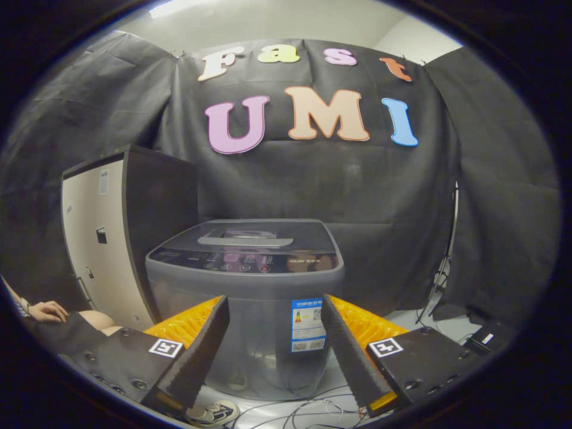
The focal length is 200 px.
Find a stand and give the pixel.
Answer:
(446, 262)

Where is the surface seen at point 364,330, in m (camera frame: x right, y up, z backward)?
(0.044, -0.072, -0.082)

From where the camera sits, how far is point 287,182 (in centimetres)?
74.5

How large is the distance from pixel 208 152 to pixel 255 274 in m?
0.719

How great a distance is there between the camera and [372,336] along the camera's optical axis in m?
0.074

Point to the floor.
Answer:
(431, 325)

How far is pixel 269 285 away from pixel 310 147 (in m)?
0.640

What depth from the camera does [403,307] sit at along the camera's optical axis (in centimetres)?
78.8

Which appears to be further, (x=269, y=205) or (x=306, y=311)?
(x=269, y=205)

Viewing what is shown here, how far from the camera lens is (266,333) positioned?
9.83 inches

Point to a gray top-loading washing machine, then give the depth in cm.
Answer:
[246,298], 24.3 cm

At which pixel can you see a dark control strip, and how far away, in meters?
(246, 261), 0.295 meters

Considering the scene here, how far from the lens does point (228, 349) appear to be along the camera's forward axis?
26.2 cm

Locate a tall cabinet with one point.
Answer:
(100, 239)

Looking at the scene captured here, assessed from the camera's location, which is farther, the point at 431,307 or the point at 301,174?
the point at 431,307

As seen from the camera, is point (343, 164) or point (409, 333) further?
point (343, 164)

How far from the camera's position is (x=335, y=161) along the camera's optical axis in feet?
2.369

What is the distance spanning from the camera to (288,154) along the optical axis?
0.728 metres

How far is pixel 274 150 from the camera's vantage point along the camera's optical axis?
729mm

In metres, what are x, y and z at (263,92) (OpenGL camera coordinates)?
(-0.097, 0.632, -0.707)

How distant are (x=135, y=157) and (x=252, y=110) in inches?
23.57

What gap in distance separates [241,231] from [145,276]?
27.5 centimetres

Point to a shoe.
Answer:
[214, 413]
